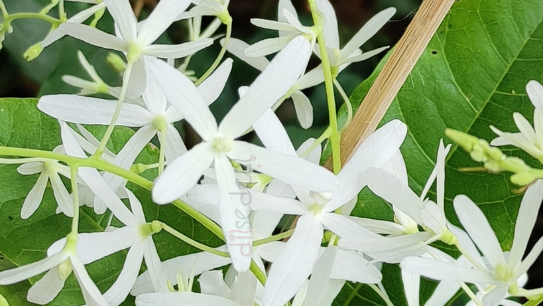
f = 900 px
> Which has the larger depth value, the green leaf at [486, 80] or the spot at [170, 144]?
The green leaf at [486, 80].
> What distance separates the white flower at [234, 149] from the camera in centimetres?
23.5 cm.
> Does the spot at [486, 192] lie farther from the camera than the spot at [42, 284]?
Yes.
